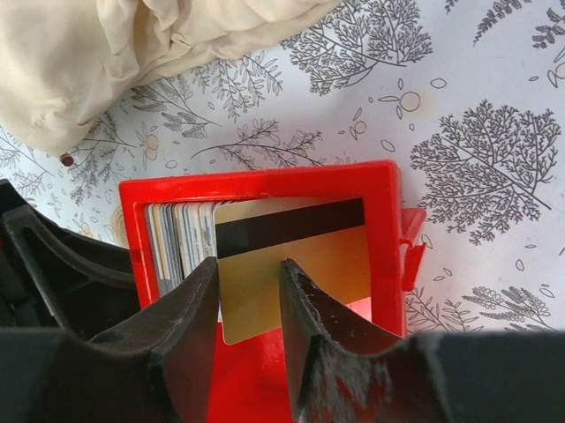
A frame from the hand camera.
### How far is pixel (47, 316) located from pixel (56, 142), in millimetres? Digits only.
139

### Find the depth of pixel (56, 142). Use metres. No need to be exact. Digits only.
0.25

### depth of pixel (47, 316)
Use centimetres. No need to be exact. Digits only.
16

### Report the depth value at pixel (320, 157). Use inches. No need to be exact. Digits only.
8

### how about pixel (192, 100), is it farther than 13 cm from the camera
Yes

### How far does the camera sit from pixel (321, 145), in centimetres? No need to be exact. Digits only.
21

